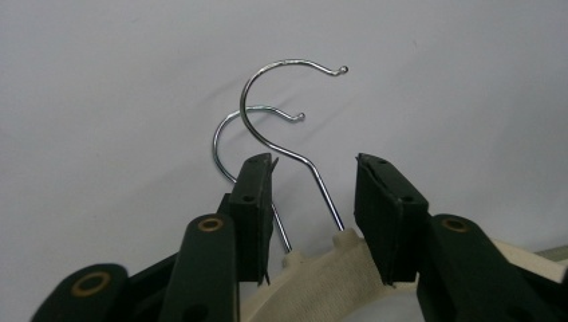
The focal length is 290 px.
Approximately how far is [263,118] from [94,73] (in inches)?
3.56

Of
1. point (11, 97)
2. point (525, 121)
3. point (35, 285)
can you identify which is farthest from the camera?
point (525, 121)

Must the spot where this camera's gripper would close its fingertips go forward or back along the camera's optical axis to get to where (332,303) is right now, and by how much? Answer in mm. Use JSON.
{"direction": "back", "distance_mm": 26}

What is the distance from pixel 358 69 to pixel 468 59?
0.086 meters

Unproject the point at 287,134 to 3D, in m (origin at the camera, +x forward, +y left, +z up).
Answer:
(0.152, -0.002, 0.014)

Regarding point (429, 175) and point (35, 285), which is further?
point (429, 175)

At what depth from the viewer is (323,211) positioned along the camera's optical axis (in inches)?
5.39

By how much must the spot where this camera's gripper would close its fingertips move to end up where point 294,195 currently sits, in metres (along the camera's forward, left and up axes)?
(0.025, 0.005, -0.009)

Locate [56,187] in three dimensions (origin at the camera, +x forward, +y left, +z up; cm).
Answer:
(12.3, 9.7, -1.1)

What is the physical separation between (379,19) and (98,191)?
0.203 m

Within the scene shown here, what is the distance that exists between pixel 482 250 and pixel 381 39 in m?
0.170

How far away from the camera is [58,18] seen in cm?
16.0

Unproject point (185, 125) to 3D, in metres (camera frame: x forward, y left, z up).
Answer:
(0.145, 0.049, 0.018)

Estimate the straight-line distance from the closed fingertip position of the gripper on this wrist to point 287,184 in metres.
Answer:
0.028

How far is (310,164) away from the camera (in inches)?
5.77

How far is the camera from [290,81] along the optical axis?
16.8 centimetres

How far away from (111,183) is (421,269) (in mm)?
124

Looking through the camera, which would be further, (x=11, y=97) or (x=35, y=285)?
(x=11, y=97)

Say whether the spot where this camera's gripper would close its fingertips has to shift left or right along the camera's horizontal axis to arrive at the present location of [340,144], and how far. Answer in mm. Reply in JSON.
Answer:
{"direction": "right", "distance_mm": 20}

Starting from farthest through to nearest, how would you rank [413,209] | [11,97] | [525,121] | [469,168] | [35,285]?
[525,121] > [469,168] > [11,97] > [35,285] > [413,209]

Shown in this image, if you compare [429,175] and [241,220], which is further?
[429,175]

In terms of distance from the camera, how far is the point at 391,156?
157 millimetres

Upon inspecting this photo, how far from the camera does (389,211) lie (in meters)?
0.076

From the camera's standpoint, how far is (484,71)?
19.9 cm

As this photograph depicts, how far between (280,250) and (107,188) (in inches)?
3.14

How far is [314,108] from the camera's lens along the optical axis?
162mm

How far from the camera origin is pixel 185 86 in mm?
155
